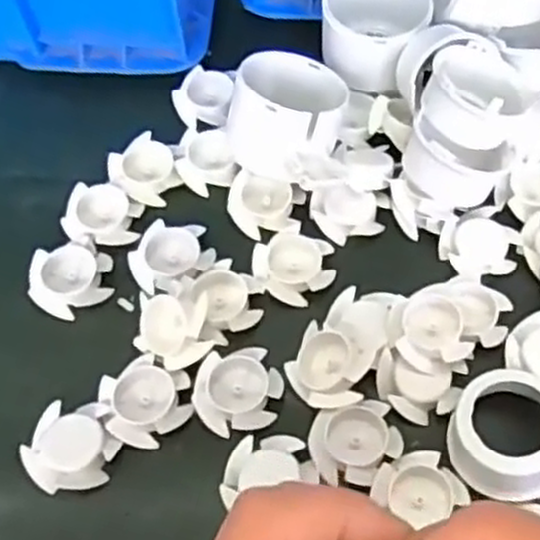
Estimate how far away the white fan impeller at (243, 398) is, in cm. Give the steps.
Edges: (192, 392), (284, 391)
Real size ≈ 4.3 cm
Size in the image = √((284 - 192)² + (392 - 391)²) = 92 px
Focal length ≈ 790 px
Distance = focal length · real size / size in the image = 790 · 4.3 / 92 = 36.9 cm
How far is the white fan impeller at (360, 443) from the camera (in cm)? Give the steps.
Edges: (307, 443), (403, 443)
Real size ≈ 4.2 cm
Size in the image = 403 - 307 = 96 px
Distance = focal length · real size / size in the image = 790 · 4.2 / 96 = 34.6 cm
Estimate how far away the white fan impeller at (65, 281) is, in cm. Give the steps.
Edges: (27, 290), (114, 290)
Real size ≈ 4.4 cm
Size in the image = 114 - 27 = 87 px
Distance = focal length · real size / size in the image = 790 · 4.4 / 87 = 40.0 cm
